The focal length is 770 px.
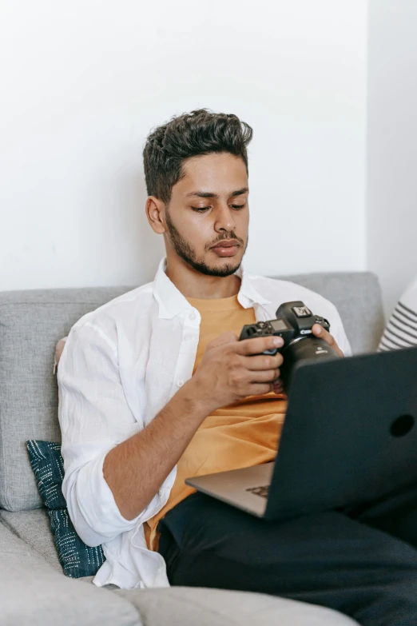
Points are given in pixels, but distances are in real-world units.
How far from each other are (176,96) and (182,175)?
530mm

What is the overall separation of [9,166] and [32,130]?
0.10 meters

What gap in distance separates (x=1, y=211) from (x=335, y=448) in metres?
1.12

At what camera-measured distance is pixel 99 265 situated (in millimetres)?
1918

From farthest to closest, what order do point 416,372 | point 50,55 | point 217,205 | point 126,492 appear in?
point 50,55 > point 217,205 > point 126,492 > point 416,372

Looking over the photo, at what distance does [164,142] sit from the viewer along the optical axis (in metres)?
1.56

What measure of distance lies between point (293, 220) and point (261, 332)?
3.76 ft

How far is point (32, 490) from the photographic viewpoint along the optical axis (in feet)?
4.96

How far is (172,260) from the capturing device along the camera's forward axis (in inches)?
63.2

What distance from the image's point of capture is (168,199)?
1.58 m

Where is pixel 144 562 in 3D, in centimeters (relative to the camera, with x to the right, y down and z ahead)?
(-11, 43, 133)

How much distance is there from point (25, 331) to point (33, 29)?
74 cm

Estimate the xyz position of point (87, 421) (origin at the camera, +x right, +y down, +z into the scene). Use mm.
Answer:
(-212, 191, 1344)

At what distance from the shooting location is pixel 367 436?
0.97 meters

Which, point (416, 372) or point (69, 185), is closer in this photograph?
point (416, 372)

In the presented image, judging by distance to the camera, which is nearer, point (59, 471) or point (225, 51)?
point (59, 471)

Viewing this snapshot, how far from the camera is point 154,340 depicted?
1451 millimetres

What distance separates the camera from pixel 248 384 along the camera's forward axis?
45.3 inches

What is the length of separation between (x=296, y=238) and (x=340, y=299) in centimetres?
38

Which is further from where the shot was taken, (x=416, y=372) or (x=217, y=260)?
(x=217, y=260)

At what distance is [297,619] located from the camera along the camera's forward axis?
902 millimetres

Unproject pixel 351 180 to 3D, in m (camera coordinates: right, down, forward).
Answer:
(0.43, -0.40, 2.29)

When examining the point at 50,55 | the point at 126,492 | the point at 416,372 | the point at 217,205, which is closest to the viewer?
the point at 416,372
